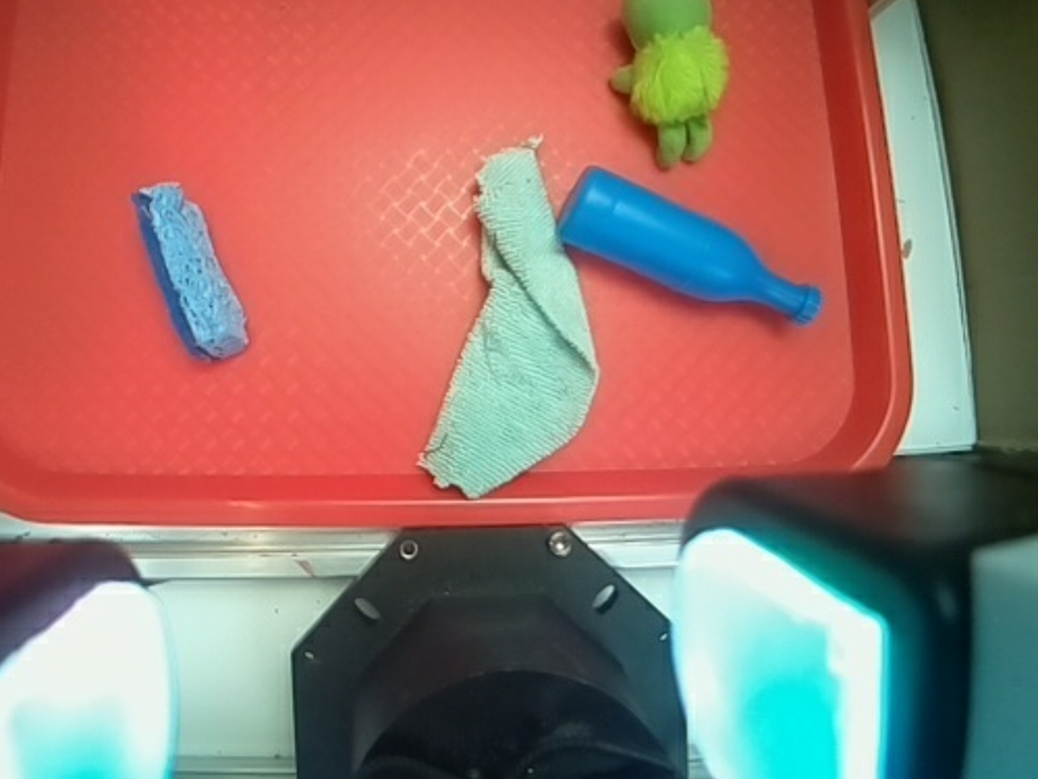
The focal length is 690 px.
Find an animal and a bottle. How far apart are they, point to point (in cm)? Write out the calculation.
Animal: pixel (673, 71), depth ≈ 27.4 cm
Bottle: pixel (681, 244), depth ≈ 26.6 cm
Gap across the image ≈ 7.1 cm
Depth gap = 27.4 - 26.6 = 0.8 cm
Straight-line distance = √(gap across the image² + depth gap²) = √(7.1² + 0.8²) = 7.1 cm
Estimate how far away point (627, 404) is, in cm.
28.5
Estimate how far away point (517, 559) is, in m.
0.259
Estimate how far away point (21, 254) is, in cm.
28.8
